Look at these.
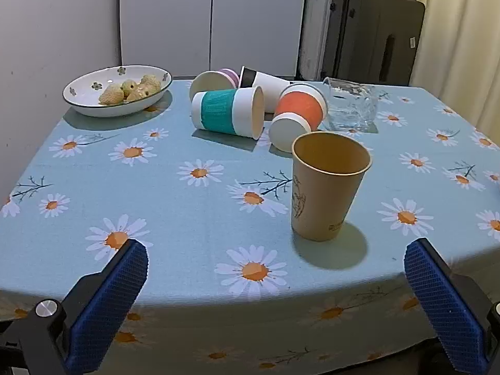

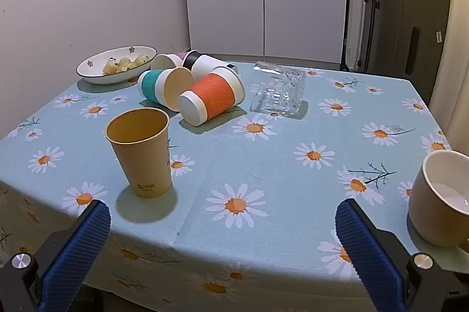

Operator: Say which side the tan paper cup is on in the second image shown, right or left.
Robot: Left
